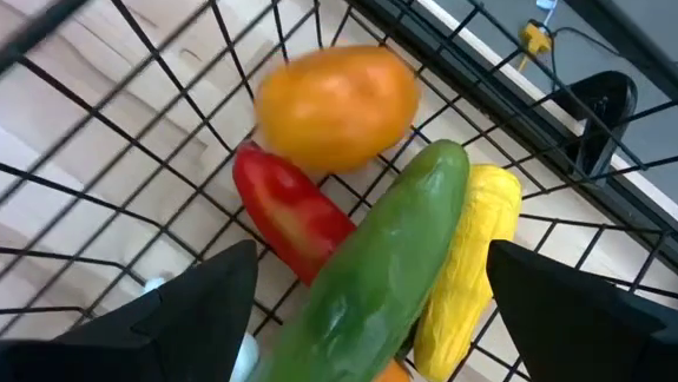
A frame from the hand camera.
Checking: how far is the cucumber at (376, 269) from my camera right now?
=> 16 cm
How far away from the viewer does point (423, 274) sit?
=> 16 cm
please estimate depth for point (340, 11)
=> 25 cm
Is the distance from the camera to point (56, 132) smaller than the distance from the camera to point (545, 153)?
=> Yes
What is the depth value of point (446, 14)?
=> 24 cm
